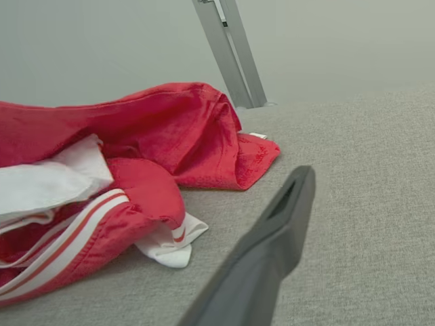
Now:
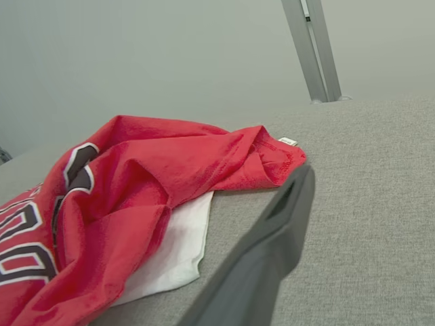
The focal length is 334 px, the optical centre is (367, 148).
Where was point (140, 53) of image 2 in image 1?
[37, 62]
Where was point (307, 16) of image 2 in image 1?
[223, 21]
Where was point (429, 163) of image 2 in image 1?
[328, 167]
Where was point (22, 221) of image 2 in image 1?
out of view
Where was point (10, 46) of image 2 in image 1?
out of view
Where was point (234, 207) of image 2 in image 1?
hidden
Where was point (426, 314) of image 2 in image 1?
[307, 319]
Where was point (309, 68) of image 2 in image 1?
[229, 74]
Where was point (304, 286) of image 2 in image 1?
[187, 304]
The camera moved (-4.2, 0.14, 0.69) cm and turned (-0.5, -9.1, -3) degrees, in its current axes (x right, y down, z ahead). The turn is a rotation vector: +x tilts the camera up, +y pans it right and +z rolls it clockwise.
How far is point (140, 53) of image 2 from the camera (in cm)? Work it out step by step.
Same point in image 1: (37, 62)
Lens distortion: too large to triangulate
Estimated depth ≈ 76.1 cm
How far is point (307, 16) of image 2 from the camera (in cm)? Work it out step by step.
Same point in image 1: (223, 21)
Lens distortion: small
Corrected for the turn = (223, 21) rotated by (0.5, 9.1, 3) degrees = (288, 19)
Disparity in x = 288 − 307 = -19 px
Pixels from centre = 288 − 367 = -79 px
Depth = (focal length × move right − pixels from centre × move ahead) / disparity = (334 × (-4.2) − (-79) × 0.69) / (-19) = (-1402.8 − (-54.51)) / (-19) = -1348.29 / (-19) = 71.0 cm
